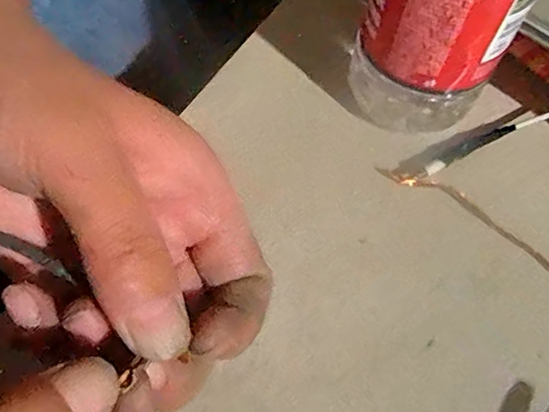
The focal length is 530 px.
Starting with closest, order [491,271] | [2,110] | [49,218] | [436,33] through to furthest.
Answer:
[2,110], [49,218], [436,33], [491,271]

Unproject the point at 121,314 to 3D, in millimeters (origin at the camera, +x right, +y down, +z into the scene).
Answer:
(-37, 26, 128)

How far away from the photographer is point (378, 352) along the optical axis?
0.216 meters

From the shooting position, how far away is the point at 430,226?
0.242 meters

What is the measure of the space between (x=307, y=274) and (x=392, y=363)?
4.9 centimetres

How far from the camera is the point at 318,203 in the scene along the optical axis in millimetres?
246

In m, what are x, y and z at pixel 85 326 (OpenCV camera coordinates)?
(-0.050, 0.032, 0.140)

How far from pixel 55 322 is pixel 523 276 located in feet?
0.619

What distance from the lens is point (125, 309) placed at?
12.8 cm

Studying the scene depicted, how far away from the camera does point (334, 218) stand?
243 mm

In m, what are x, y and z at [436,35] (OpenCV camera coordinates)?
(0.062, -0.066, 0.201)

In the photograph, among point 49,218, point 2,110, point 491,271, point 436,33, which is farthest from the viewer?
point 491,271

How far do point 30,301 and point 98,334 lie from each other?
2.2 cm

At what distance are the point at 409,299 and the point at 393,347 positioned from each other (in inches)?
0.87

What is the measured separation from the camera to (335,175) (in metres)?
0.254

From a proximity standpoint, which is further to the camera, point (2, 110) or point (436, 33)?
point (436, 33)

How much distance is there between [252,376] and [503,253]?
122mm

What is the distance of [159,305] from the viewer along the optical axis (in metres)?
0.130

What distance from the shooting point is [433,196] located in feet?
0.808

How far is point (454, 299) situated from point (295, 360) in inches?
2.87

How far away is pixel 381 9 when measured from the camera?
0.213 metres

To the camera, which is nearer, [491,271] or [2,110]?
[2,110]

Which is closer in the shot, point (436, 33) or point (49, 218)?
point (49, 218)
